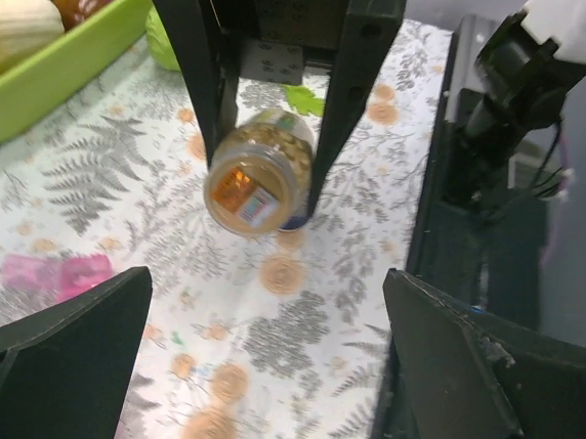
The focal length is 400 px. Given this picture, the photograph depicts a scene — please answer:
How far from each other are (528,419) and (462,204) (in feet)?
1.32

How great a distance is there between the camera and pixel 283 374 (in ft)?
1.05

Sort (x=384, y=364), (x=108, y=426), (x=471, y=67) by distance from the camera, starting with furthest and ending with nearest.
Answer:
(x=471, y=67) → (x=384, y=364) → (x=108, y=426)

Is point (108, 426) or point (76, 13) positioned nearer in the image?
point (108, 426)

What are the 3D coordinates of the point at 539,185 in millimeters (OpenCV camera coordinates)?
(283, -39, 475)

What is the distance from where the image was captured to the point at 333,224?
16.08 inches

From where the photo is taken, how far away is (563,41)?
0.34 m

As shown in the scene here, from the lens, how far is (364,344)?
1.131ft

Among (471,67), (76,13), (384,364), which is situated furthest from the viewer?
(471,67)

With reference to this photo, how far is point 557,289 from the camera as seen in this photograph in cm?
40.2

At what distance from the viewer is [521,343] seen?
0.08m

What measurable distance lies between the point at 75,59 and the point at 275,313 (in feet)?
1.12

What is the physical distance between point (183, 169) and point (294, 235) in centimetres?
13.8

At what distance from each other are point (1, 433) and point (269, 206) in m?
0.12

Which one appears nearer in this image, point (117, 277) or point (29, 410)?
point (29, 410)

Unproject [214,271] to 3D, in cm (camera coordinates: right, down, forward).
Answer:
(-7.2, 4.8, 36.3)

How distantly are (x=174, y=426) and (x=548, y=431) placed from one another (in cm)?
28.6

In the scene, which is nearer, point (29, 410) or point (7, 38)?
point (29, 410)

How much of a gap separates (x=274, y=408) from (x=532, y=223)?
337 millimetres

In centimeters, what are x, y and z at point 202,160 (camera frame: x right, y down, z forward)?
(-9.8, -6.4, 43.2)

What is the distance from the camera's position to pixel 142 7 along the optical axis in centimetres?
48.6

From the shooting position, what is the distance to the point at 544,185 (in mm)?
476

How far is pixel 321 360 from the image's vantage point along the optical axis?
1.088 feet
